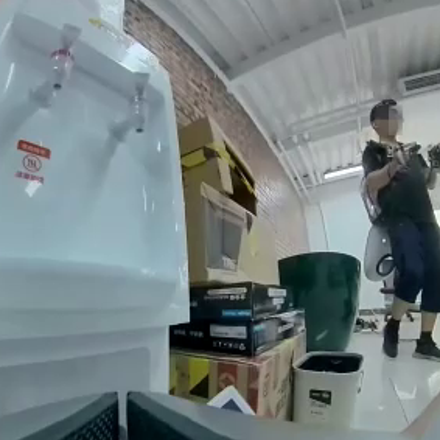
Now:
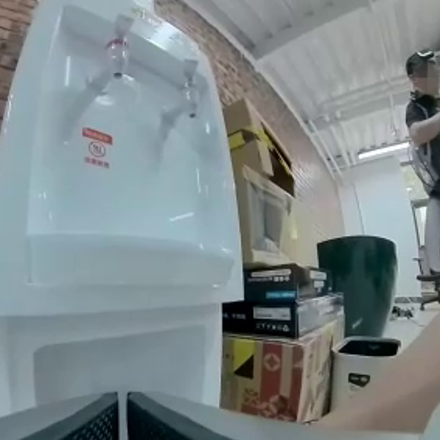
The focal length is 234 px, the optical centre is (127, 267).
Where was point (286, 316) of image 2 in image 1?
[242, 334]
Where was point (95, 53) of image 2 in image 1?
[42, 63]
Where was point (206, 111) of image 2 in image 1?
[158, 126]
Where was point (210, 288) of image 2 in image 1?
[150, 312]
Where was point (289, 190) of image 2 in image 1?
[251, 208]
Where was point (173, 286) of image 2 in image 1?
[105, 310]
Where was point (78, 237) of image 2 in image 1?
out of view
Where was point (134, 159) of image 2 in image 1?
[73, 174]
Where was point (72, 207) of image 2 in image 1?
out of view
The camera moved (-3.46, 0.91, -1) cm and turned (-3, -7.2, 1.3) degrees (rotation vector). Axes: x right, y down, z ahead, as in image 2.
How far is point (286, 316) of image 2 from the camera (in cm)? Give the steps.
Match in image 1: (242, 334)
Lens distortion: too large to triangulate
Estimated depth ~ 40.6 cm
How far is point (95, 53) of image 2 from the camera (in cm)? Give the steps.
Match in image 1: (42, 63)
Lens distortion: too large to triangulate
Estimated depth ~ 20.2 cm
